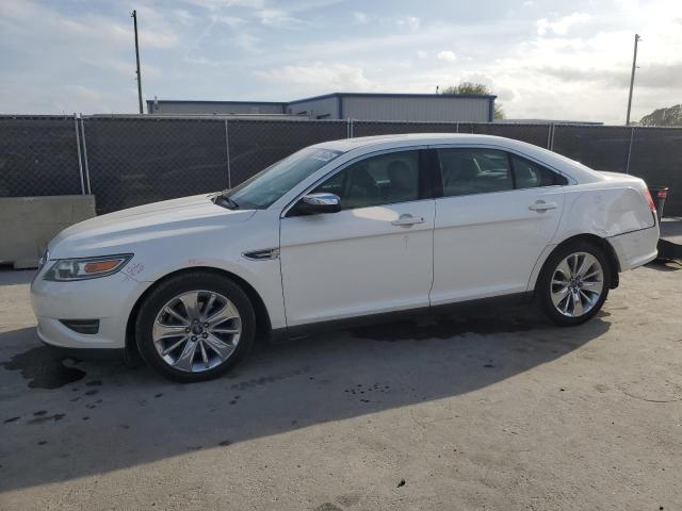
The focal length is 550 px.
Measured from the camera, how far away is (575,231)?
4.66 meters

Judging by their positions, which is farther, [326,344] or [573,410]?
[326,344]

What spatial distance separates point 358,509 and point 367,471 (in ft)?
0.99

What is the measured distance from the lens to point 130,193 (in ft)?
29.4

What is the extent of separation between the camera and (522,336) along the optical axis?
4.71 metres

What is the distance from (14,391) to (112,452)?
1.25 metres

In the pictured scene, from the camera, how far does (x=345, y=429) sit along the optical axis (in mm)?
3256

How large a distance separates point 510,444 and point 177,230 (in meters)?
2.54

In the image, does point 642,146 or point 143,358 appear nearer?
point 143,358

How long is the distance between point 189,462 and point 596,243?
3799mm

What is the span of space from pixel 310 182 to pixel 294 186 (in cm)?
13

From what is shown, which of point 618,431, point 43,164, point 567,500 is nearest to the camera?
point 567,500

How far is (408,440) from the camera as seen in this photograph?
10.3ft

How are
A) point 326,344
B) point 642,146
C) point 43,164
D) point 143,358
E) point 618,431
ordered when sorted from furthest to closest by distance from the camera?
point 642,146
point 43,164
point 326,344
point 143,358
point 618,431

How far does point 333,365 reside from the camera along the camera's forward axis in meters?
4.18

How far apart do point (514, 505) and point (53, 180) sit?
8.36 metres

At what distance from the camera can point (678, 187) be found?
464 inches

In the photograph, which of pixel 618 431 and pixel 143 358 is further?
pixel 143 358

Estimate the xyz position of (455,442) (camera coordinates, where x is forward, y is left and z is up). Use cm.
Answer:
(309, -65, -106)

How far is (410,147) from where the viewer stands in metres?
4.38

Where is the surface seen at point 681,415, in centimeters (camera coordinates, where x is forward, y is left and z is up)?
(336, -209, -99)

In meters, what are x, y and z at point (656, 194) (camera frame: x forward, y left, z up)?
(9.41, -5.43, 1.05)

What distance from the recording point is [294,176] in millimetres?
4352
